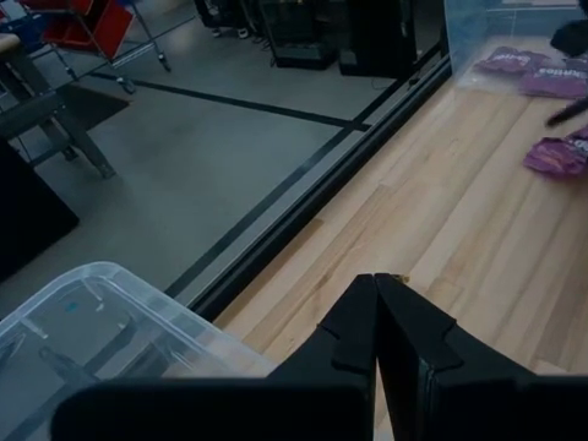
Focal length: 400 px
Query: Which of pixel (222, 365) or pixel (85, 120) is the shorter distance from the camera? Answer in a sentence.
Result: Comparing how far pixel (222, 365) and pixel (85, 120) are from the camera, the nearer is pixel (222, 365).
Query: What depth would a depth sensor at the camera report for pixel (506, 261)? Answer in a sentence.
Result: From where the picture was taken, pixel (506, 261) is about 32.5 cm away.
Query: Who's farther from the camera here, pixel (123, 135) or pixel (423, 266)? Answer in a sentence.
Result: In terms of distance to the camera, between pixel (123, 135) and pixel (423, 266) the larger belongs to pixel (123, 135).
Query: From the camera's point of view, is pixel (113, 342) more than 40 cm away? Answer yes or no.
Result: no
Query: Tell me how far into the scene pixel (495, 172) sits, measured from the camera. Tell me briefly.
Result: Pixel (495, 172) appears at a camera distance of 40.7 cm.
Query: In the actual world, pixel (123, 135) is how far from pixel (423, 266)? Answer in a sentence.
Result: A string stretched from pixel (123, 135) to pixel (423, 266) would measure 299.2 cm.
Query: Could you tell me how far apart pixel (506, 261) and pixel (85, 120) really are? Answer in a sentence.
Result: Pixel (85, 120) lies at a distance from pixel (506, 261) of about 366.5 cm.
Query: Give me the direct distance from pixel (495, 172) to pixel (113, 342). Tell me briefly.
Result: As the crow flies, pixel (495, 172) to pixel (113, 342) is 38.5 cm.
